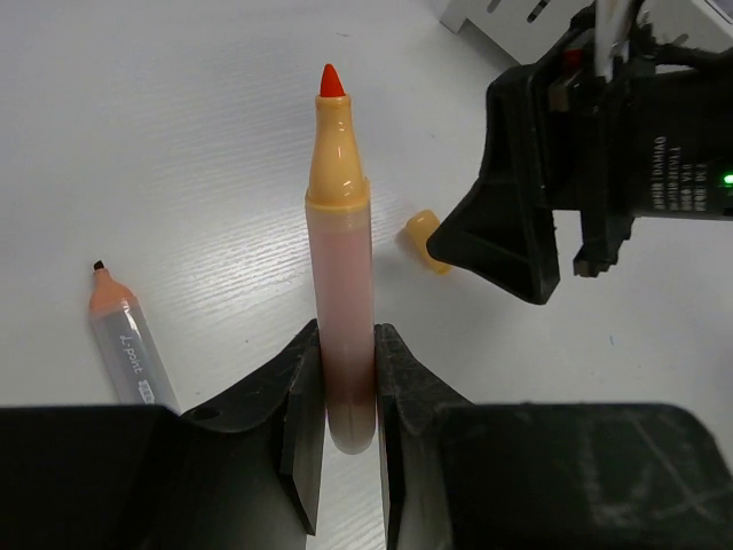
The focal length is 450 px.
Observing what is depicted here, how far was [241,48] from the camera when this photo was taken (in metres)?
0.32

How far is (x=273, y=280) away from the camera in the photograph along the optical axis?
273 millimetres

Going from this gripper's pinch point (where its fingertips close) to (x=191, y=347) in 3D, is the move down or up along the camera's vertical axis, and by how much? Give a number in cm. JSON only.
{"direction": "down", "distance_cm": 2.0}

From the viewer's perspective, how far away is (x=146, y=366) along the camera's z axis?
0.23 m

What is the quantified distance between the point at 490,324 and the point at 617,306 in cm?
12.8

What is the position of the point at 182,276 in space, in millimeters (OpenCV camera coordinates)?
(-107, -3, 255)

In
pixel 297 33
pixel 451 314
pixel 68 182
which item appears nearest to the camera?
pixel 68 182

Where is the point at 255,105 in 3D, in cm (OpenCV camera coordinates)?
(-7.8, -12.0, 30.6)

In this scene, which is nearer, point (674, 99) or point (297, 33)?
point (674, 99)

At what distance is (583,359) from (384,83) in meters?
0.26

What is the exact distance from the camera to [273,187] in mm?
291

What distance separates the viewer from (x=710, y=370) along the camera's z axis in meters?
0.38

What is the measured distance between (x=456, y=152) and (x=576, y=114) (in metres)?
0.20

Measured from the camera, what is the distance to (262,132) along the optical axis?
30.1 centimetres

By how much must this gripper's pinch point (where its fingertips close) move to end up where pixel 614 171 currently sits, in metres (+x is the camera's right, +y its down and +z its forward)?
(0.099, -0.058, 0.019)

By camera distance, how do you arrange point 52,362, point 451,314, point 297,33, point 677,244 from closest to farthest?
point 52,362
point 451,314
point 297,33
point 677,244

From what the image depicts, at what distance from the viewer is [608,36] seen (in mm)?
151

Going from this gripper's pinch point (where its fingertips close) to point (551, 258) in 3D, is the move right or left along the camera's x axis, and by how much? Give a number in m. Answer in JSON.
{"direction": "right", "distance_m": 0.088}

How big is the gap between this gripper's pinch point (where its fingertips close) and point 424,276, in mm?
167

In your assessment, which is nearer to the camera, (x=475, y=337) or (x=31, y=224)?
(x=31, y=224)

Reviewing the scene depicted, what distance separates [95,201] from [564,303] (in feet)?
1.07

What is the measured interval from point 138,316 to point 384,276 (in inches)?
5.84

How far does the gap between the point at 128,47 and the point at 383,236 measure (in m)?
0.20

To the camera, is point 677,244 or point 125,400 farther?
point 677,244

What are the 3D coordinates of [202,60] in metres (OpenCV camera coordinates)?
(-0.114, -0.151, 0.302)

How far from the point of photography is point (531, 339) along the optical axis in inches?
12.79

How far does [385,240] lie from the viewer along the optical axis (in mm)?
308
